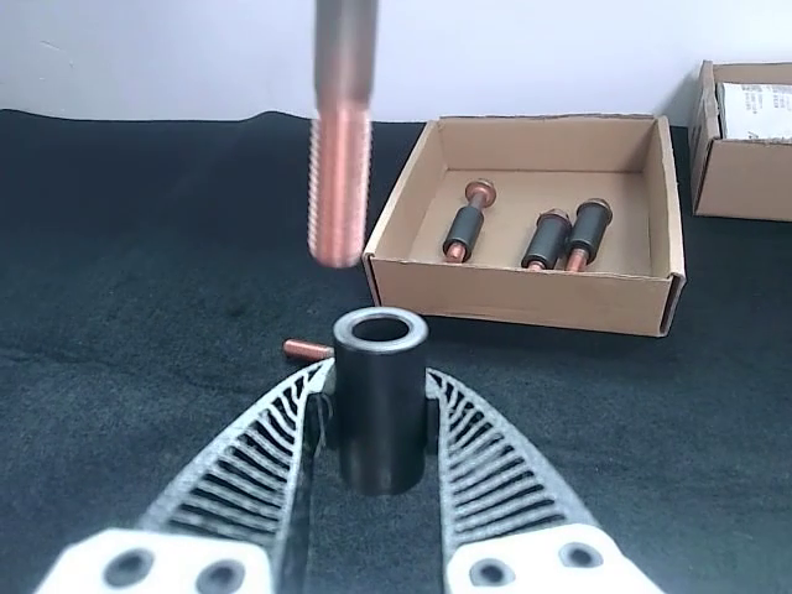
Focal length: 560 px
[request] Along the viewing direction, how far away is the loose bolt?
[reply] 300 mm
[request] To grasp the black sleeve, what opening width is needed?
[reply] 20 mm
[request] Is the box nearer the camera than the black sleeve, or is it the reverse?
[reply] The black sleeve
